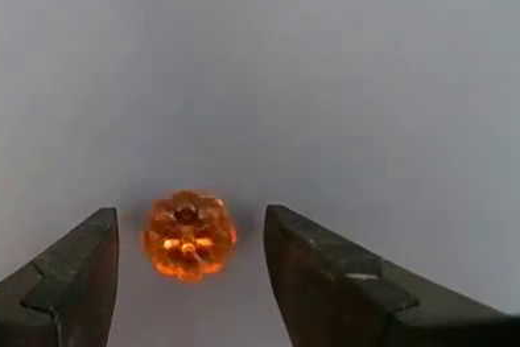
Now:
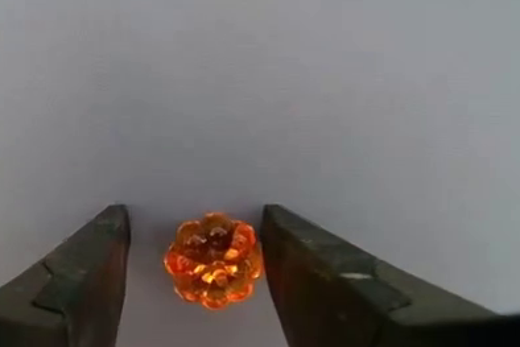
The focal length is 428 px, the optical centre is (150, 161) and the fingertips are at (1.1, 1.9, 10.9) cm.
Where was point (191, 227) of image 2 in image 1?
[160, 203]
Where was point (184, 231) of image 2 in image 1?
[154, 209]
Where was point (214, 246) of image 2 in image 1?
[184, 220]
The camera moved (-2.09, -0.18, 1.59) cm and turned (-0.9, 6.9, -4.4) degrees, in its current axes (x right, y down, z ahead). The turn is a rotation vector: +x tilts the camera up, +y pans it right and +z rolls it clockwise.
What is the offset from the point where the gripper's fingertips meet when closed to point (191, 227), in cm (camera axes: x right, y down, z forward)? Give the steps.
Same point in image 1: (160, 203)
Lens distortion: small
Corrected for the turn = (160, 203) rotated by (0.9, -6.9, 4.4) degrees = (105, 195)
Parallax in x = 105 − 191 = -86 px
Pixels from centre = 105 − 150 = -45 px
Depth = (focal length × move right − pixels from centre × move ahead) ÷ parallax = (428 × (-2.09) − (-45) × 1.59) ÷ (-86) = (-894.52 − (-71.55)) ÷ (-86) = -822.97 ÷ (-86) = 9.6 cm
Right of the camera = (x − centre x) × depth ÷ focal length = (191 − 150) × 9.6 ÷ 428 = 0.9 cm
Down from the camera = (y − centre y) × depth ÷ focal length = (227 − 161) × 9.6 ÷ 428 = 1.5 cm
From the fingertips = (right, down, depth) − fingertips = (0.9, 1.5, 9.6) − (1.1, 1.9, 10.9) = (-0.2, -0.4, -1.3) cm
If I closed now, would that point be between the fingertips? yes
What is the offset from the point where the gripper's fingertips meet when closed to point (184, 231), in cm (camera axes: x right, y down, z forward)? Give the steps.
Same point in image 1: (154, 209)
Lens distortion: small
Corrected for the turn = (154, 209) rotated by (0.9, -6.9, 4.4) degrees = (99, 201)
Parallax in x = 99 − 184 = -85 px
Pixels from centre = 99 − 150 = -51 px
Depth = (focal length × move right − pixels from centre × move ahead) ÷ parallax = (428 × (-2.09) − (-51) × 1.59) ÷ (-85) = (-894.52 − (-81.09)) ÷ (-85) = -813.43 ÷ (-85) = 9.6 cm
Right of the camera = (x − centre x) × depth ÷ focal length = (184 − 150) × 9.6 ÷ 428 = 0.8 cm
Down from the camera = (y − centre y) × depth ÷ focal length = (231 − 161) × 9.6 ÷ 428 = 1.6 cm
From the fingertips = (right, down, depth) − fingertips = (0.8, 1.6, 9.6) − (1.1, 1.9, 10.9) = (-0.3, -0.3, -1.3) cm
If I closed now, would that point be between the fingertips? yes
